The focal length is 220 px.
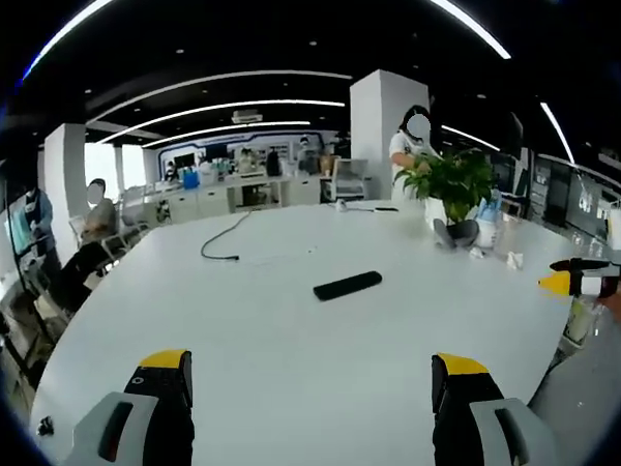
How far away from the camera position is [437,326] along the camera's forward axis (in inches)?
11.67

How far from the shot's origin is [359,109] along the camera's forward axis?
9.864ft

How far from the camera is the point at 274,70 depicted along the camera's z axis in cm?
269.9

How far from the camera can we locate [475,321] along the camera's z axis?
0.287 metres

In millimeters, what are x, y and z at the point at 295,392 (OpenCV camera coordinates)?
(-19, 192, 213)

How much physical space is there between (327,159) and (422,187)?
2.485 m

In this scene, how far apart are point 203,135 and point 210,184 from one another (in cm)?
254.9

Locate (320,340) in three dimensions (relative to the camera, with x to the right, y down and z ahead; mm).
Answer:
(14, 160, 300)

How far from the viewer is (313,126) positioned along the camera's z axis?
4.747 m

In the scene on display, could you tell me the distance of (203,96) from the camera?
3137 millimetres

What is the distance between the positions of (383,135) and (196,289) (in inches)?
114.48

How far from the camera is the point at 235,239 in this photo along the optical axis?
0.716m

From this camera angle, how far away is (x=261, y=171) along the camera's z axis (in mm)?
3572

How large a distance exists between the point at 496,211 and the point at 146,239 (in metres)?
1.367

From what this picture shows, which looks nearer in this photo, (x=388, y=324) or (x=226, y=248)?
(x=388, y=324)

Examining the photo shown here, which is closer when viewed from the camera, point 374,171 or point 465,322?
point 465,322

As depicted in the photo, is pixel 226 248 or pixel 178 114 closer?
pixel 226 248

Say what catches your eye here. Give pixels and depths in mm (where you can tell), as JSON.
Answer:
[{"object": "black cable", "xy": [225, 258]}, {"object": "slim black remote control", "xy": [348, 285], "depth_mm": 428}, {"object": "white table", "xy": [284, 331], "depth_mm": 319}]
